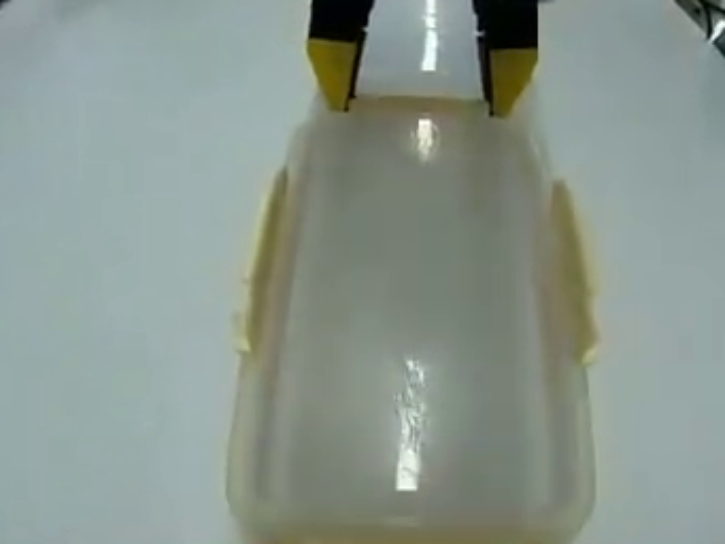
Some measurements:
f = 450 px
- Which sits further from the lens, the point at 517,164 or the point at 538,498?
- The point at 517,164 is more distant.
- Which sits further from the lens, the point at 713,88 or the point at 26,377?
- The point at 713,88 is more distant.
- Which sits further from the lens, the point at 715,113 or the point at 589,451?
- The point at 715,113 is more distant.
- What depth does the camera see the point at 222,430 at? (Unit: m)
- 0.136 m, roughly.
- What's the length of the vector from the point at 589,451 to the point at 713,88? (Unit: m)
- About 0.294 m.
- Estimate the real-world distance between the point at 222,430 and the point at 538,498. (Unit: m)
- About 0.103 m.
